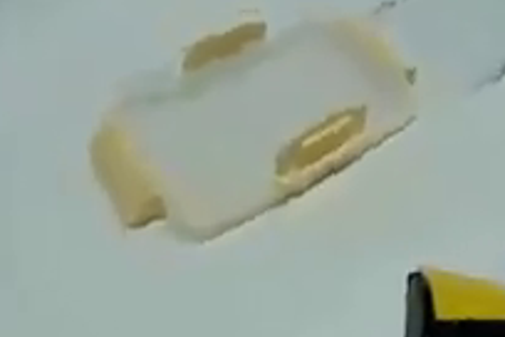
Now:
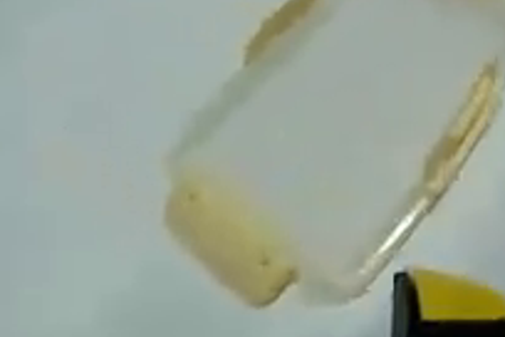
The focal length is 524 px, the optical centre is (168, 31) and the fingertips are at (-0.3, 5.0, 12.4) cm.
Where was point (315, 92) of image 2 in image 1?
[228, 103]
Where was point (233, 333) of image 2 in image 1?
[106, 240]
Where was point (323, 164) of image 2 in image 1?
[214, 149]
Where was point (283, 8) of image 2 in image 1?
[220, 36]
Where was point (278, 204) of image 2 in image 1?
[171, 166]
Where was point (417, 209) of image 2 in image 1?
[271, 196]
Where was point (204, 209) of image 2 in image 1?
[118, 153]
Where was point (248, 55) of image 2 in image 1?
[186, 63]
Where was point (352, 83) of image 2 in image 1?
[258, 104]
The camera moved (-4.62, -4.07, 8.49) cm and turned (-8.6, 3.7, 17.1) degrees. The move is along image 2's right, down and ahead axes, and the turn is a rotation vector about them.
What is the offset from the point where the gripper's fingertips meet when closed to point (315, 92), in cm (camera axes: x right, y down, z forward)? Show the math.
In image 1: (228, 103)
Lens distortion: small
Without the rotation = (228, 103) rotated by (8.6, -3.7, -17.1) degrees = (201, 9)
Parallax in x = 201 - 315 = -114 px
Pixels from centre = 201 - 168 = 33 px
Depth = (focal length · move right - pixels from centre · move ahead) / parallax = (524 · (-4.62) - 33 · 8.49) / (-114) = (-2420.88 - 280.17) / (-114) = -2701.05 / (-114) = 23.7 cm
Right of the camera ≈ 6.9 cm
Down from the camera ≈ 2.9 cm
Offset = (right, down, depth) - fingertips = (6.9, 2.9, 23.7) - (-0.3, 5.0, 12.4) = (7.2, -2.1, 11.3) cm
Would closing now pinch that exact spot? no
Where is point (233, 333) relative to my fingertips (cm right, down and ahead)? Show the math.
In image 1: (106, 240)
Lens distortion: too large to triangulate
Depth ≈ 17.4 cm
Right of the camera ≈ 2.5 cm
Down from the camera ≈ 11.4 cm
Offset = (right, down, depth) - fingertips = (2.5, 11.4, 17.4) - (-0.3, 5.0, 12.4) = (2.8, 6.4, 5.0) cm
Would closing now pinch that exact spot? no
